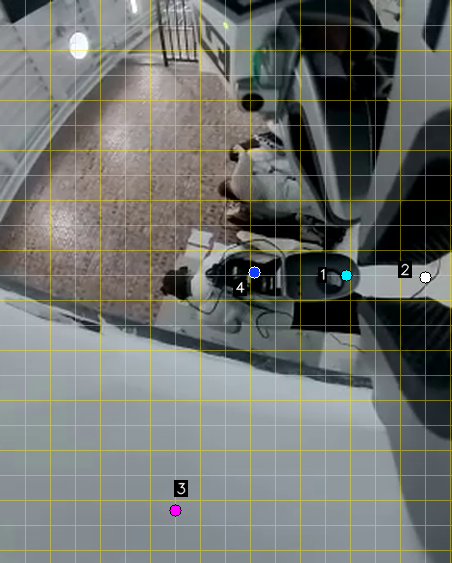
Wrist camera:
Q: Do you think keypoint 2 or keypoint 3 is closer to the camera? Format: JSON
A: {"value": "keypoint 3"}
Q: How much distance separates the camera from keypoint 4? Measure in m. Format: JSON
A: {"value_m": 1.39}
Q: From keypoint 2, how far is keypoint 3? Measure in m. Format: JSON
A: {"value_m": 1.55}
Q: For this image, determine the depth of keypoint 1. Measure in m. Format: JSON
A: {"value_m": 1.28}
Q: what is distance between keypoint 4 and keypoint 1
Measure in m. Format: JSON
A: {"value_m": 0.52}
